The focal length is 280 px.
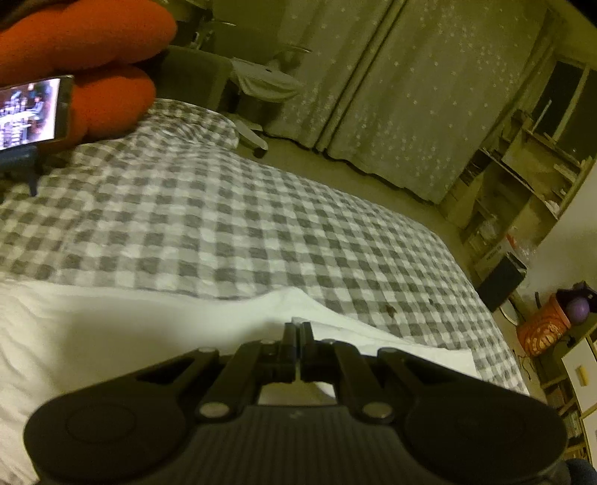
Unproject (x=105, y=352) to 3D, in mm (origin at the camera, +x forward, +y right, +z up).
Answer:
(137, -117, -55)

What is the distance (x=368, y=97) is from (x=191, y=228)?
5.841ft

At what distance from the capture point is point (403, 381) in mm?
71

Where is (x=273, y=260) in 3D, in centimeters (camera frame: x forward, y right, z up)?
(27.6, -2.1, 0.2)

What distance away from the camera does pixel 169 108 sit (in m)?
0.49

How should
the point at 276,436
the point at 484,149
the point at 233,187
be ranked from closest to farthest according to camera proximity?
the point at 276,436 < the point at 233,187 < the point at 484,149

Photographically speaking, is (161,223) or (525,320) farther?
(525,320)

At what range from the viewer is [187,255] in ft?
0.74

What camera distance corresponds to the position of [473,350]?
0.30 meters

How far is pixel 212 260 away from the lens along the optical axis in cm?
23.9

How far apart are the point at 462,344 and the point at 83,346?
1.280 ft

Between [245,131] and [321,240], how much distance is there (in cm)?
129.4

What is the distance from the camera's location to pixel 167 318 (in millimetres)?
175

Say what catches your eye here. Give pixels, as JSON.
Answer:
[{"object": "lit phone", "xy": [30, 112]}, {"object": "orange plush cushion", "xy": [93, 56]}]

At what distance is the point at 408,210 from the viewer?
5.993 feet

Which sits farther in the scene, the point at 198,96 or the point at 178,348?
the point at 198,96

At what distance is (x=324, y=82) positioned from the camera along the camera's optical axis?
152.8 cm

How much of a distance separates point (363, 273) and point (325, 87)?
1.69 m
